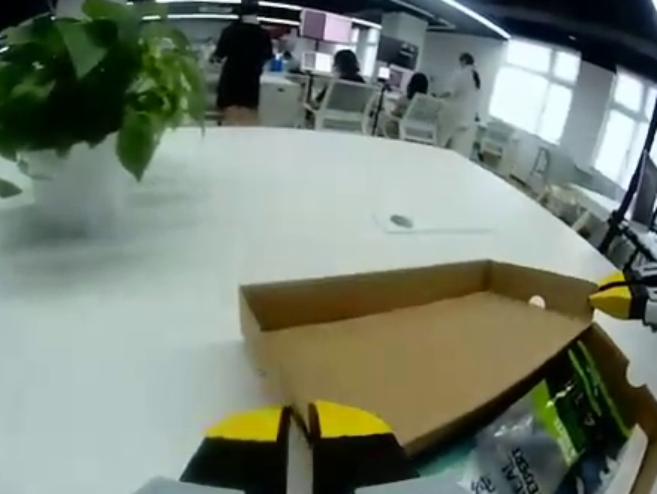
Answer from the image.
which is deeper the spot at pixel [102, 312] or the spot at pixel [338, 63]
the spot at pixel [338, 63]

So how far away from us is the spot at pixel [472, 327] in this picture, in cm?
approx. 24.3 centimetres

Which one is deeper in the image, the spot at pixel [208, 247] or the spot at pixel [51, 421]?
the spot at pixel [208, 247]

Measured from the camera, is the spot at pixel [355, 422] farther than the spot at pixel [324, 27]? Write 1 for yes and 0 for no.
0

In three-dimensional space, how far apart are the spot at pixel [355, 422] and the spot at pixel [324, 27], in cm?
approx. 358.6 centimetres

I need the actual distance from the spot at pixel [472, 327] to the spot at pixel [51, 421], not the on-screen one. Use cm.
approx. 34.6 centimetres

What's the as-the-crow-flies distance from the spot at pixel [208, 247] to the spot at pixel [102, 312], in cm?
approx. 14.9 centimetres

